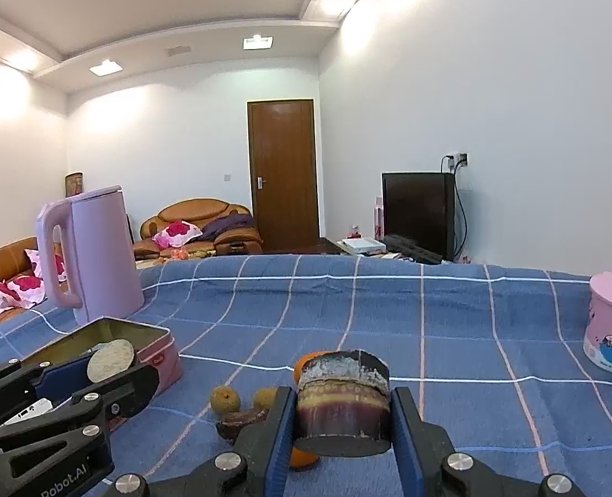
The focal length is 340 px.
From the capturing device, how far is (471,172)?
1.54 m

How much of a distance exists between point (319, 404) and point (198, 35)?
13.880 ft

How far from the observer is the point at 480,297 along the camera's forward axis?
37.8 cm

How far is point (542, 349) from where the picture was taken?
296 millimetres

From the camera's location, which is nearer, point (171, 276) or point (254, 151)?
point (171, 276)

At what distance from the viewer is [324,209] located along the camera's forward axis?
4.60 meters

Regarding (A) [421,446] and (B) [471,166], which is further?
(B) [471,166]

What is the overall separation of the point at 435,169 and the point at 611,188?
3.830 ft

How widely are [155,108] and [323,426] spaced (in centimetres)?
480.7

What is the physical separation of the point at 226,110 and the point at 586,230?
4.24 meters

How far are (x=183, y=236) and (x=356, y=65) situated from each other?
7.927 ft

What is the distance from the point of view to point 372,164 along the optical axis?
9.245ft

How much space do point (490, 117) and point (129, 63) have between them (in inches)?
164.82

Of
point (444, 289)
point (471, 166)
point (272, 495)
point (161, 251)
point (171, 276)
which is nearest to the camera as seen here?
point (272, 495)

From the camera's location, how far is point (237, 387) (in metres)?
0.29

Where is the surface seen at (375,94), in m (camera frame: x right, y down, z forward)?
(0.537, -1.303, 2.582)

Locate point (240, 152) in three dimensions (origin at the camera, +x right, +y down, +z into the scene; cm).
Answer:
(-86.9, -127.9, 430.1)

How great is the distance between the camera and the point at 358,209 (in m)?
3.28

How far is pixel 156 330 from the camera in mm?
328

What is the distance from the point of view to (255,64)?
414.4 centimetres

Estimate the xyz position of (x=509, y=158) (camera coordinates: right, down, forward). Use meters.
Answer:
(0.861, -0.430, 1.252)

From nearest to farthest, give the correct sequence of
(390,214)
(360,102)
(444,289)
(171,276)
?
1. (444,289)
2. (171,276)
3. (390,214)
4. (360,102)

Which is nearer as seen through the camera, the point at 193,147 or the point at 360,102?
the point at 360,102
